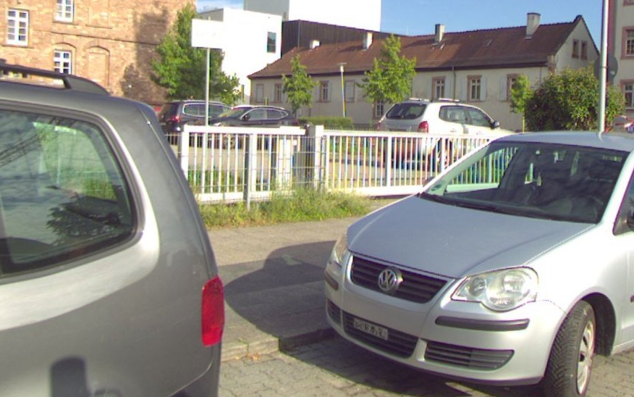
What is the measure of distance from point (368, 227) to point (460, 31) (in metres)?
58.3

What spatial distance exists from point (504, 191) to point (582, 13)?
50.9 m

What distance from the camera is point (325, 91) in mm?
69671

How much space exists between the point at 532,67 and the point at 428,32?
1390 centimetres

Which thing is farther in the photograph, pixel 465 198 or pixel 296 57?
pixel 296 57

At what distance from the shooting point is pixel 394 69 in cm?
5458

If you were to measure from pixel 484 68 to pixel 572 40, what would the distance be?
6575 millimetres

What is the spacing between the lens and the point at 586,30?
171 ft

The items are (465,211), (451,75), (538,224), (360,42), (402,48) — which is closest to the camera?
(538,224)

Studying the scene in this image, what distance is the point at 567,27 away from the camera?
5206 cm

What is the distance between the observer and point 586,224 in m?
4.20

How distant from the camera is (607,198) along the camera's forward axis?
449cm

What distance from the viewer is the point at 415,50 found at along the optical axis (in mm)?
62021

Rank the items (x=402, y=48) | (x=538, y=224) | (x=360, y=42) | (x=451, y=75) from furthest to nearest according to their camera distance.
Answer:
1. (x=360, y=42)
2. (x=402, y=48)
3. (x=451, y=75)
4. (x=538, y=224)

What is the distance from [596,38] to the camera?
53.0m

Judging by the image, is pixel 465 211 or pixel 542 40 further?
pixel 542 40

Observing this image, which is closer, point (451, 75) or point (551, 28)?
point (551, 28)

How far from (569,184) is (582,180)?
3.55ft

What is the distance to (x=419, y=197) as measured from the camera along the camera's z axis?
4.97 metres

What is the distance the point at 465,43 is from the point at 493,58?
5.03 m

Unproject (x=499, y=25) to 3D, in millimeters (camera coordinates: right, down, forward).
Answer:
(14564, -13345, 57352)

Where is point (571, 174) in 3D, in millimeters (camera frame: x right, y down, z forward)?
(2280, -214, 6563)

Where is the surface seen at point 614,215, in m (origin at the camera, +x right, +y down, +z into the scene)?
(1.77, 0.09, 4.37)
